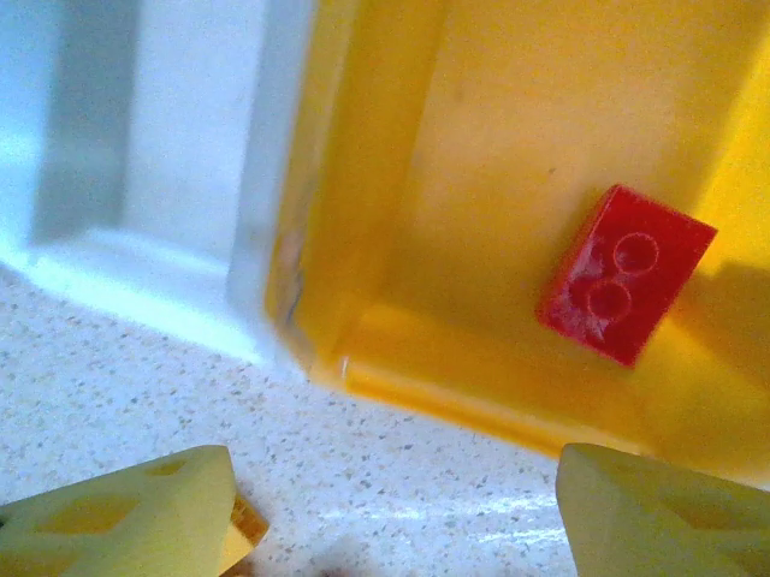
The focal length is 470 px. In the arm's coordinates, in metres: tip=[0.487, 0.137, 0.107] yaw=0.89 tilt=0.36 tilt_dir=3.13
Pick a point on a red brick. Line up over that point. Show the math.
Red brick: at (626, 289)
Where the gripper would land: (443, 352)
Error right in the picture: about 0.055 m
Error up in the picture: about 0.028 m
Picture right, in the arm's axes = (cos(yaw), sin(yaw)) = (cos(0.89), sin(0.89)) = (0.629, 0.777)
Picture up, in the arm's axes = (-sin(yaw), cos(yaw)) = (-0.777, 0.629)
Move = error right * picture right + error up * picture up = 0.055 * (0.629, 0.777) + 0.028 * (-0.777, 0.629) = (0.013, 0.060) m
Target = tip + move = (0.487, 0.137) + (0.013, 0.060) = (0.500, 0.197) m
Distance to move = sqrt(0.013^2 + 0.060^2) = 0.061 m
Lined up already (within 0.02 m)? 0.061 >= 0.02, so no
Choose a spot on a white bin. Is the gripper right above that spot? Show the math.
White bin: at (144, 132)
Where the gripper would land: (443, 352)
Error right in the picture: about -0.126 m
Error up in the picture: about 0.083 m
Picture right, in the arm's axes = (cos(yaw), sin(yaw)) = (cos(0.89), sin(0.89)) = (0.629, 0.777)
Picture up, in the arm's axes = (-sin(yaw), cos(yaw)) = (-0.777, 0.629)
Move = error right * picture right + error up * picture up = -0.126 * (0.629, 0.777) + 0.083 * (-0.777, 0.629) = (-0.144, -0.046) m
Target = tip + move = (0.487, 0.137) + (-0.144, -0.046) = (0.343, 0.091) m
Distance to move = sqrt((-0.144)^2 + (-0.046)^2) = 0.151 m
Lined up (within 0.02 m)? 0.151 >= 0.02, so no
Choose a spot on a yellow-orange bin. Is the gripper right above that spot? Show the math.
Yellow-orange bin: at (481, 180)
Where the gripper would land: (443, 352)
Error right in the picture: about 0.011 m
Error up in the picture: about 0.061 m
Picture right, in the arm's axes = (cos(yaw), sin(yaw)) = (cos(0.89), sin(0.89)) = (0.629, 0.777)
Picture up, in the arm's axes = (-sin(yaw), cos(yaw)) = (-0.777, 0.629)
Move = error right * picture right + error up * picture up = 0.011 * (0.629, 0.777) + 0.061 * (-0.777, 0.629) = (-0.040, 0.047) m
Target = tip + move = (0.487, 0.137) + (-0.040, 0.047) = (0.447, 0.184) m
Distance to move = sqrt((-0.040)^2 + 0.047^2) = 0.062 m
Lined up (within 0.02 m)? 0.062 >= 0.02, so no
